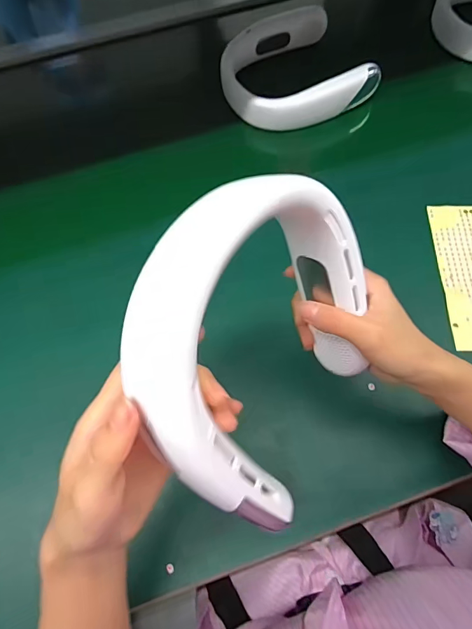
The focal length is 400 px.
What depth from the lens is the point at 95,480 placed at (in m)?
0.18

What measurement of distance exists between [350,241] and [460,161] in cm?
59.4

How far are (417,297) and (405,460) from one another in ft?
1.78

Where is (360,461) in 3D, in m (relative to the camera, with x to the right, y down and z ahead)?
(0.120, 0.142, 0.382)

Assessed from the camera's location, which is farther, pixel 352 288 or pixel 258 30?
pixel 258 30

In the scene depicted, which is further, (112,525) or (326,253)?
(326,253)

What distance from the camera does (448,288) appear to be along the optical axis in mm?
448

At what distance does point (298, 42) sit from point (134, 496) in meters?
0.69

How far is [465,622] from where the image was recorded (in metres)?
0.26

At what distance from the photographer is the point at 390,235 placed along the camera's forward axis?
868 millimetres

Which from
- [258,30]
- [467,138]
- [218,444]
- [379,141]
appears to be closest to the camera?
[218,444]

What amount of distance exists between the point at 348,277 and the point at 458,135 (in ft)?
1.96

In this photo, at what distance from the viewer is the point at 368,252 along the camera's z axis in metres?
0.92

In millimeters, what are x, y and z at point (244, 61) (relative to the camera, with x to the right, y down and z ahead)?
(13, -392, 615)

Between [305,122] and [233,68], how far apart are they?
0.458 feet

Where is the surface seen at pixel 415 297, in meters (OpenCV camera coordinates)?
(0.384, -0.036, 0.850)

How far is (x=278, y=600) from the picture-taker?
0.41 metres

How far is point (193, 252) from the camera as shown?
0.596ft

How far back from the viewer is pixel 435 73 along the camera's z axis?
702 millimetres

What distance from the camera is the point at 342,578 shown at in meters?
0.41

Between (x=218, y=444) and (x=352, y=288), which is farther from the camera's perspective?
(x=352, y=288)

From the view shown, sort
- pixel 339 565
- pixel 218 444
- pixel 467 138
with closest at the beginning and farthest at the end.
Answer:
1. pixel 218 444
2. pixel 339 565
3. pixel 467 138

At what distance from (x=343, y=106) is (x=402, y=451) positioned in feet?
1.52
